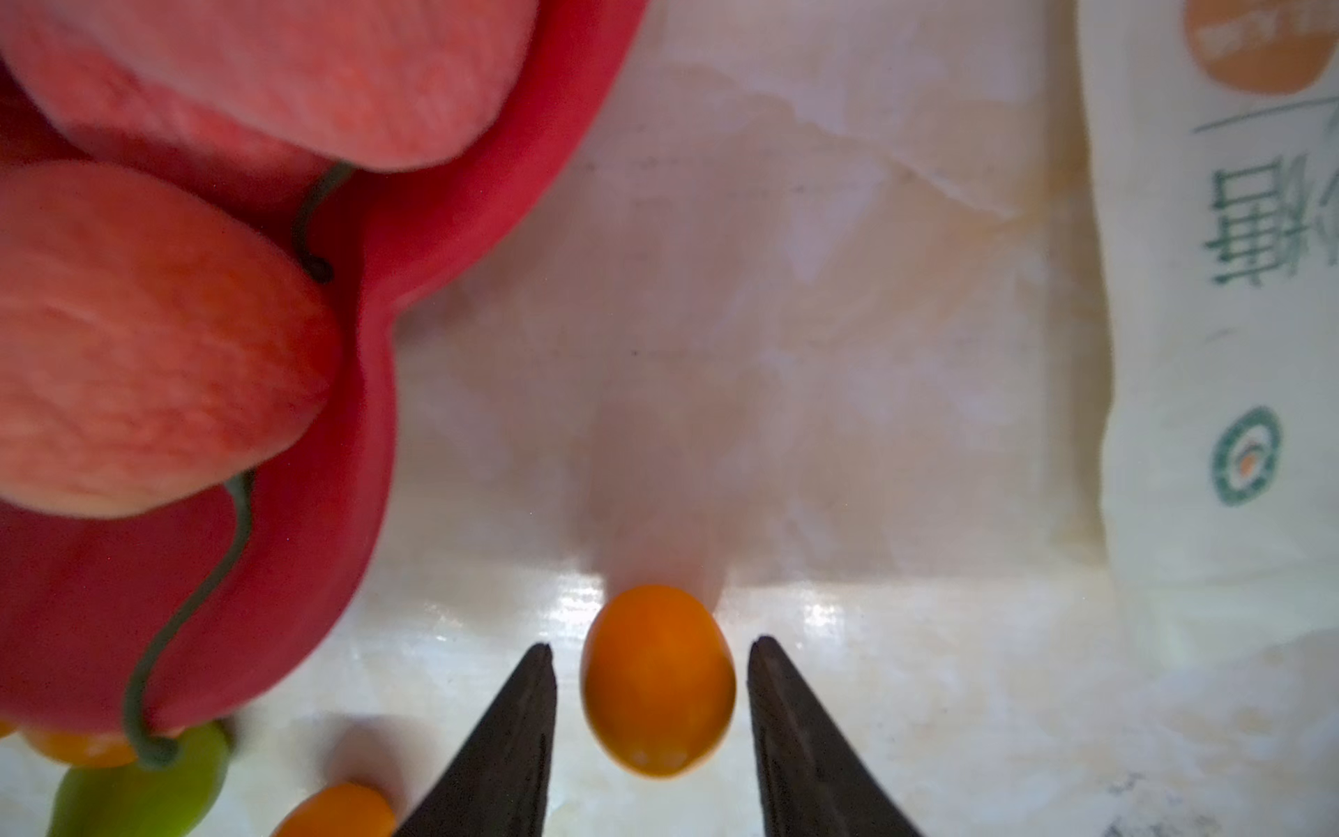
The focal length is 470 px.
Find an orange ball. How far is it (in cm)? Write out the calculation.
Location: (657, 667)
Opposite edges: (588, 719), (725, 640)
Size in the image = sqrt((725 - 588)**2 + (719 - 640)**2) = 158 px
Physical size ~ 3.0 cm
Depth = focal length * physical size / size in the image = 470 * 3.0 / 158 = 8.9 cm
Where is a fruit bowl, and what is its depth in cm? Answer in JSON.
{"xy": [100, 579], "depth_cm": 7.3}
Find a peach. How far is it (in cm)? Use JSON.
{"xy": [169, 333], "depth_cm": 5.2}
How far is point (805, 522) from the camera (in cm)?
10.6
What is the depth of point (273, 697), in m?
0.126
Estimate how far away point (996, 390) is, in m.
0.097
